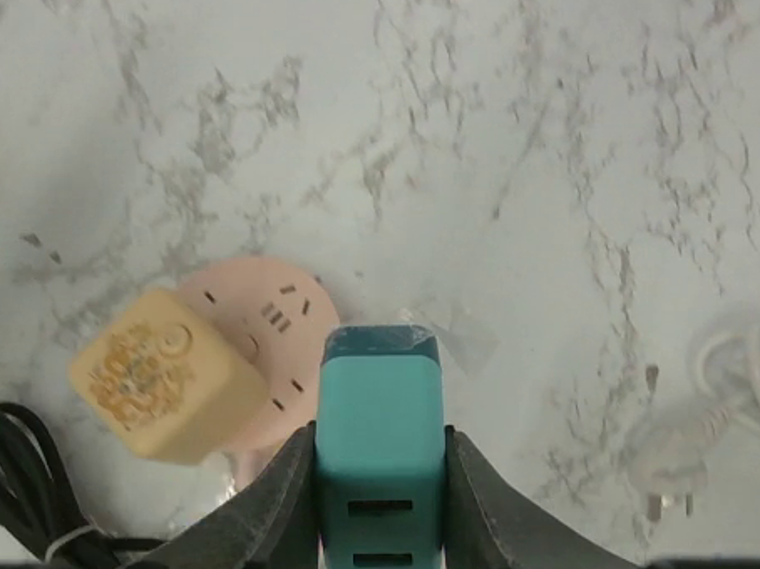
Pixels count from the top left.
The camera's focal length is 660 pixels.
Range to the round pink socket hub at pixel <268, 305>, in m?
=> 0.331 m
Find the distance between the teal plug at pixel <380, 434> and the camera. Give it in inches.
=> 5.0 in
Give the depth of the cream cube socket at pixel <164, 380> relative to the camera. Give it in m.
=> 0.263 m
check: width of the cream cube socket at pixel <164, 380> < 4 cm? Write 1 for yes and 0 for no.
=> 0
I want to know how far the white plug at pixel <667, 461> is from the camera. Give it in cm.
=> 29.9 cm
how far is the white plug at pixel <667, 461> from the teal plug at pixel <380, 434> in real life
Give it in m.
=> 0.217 m
